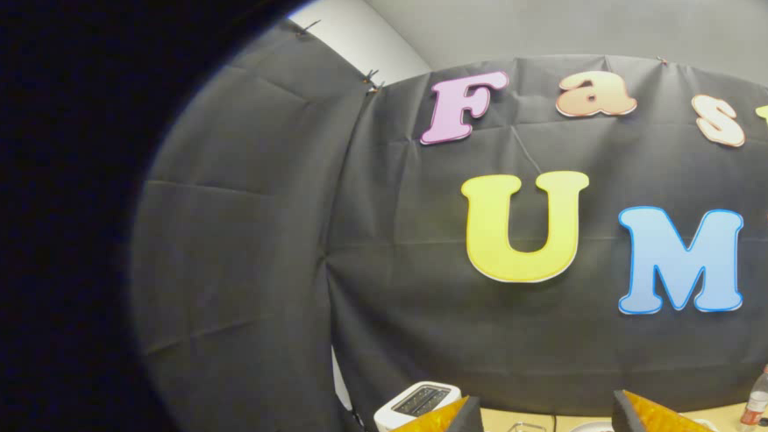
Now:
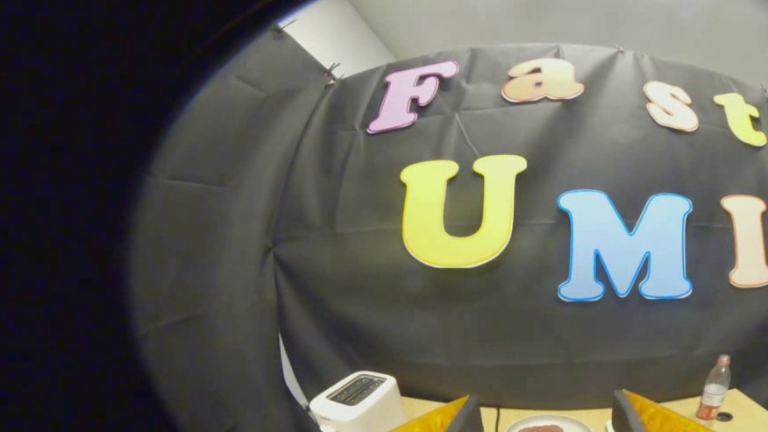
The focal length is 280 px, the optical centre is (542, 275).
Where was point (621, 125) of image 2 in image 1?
[673, 141]
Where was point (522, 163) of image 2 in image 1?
[584, 180]
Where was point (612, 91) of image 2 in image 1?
[662, 106]
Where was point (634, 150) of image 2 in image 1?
[687, 166]
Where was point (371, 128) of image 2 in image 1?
[424, 139]
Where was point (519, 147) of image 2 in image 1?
[578, 163]
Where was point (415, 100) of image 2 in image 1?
[467, 111]
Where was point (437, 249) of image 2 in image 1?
[502, 263]
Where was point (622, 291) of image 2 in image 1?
[678, 304]
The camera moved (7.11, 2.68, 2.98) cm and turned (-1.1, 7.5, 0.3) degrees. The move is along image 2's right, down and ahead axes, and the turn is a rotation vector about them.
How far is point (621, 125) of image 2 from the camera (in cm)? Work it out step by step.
In image 1: (673, 141)
Lens distortion: too large to triangulate
Estimated depth ≈ 68.4 cm
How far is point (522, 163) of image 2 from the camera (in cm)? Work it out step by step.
In image 1: (584, 180)
Lens distortion: too large to triangulate
Estimated depth ≈ 68.5 cm
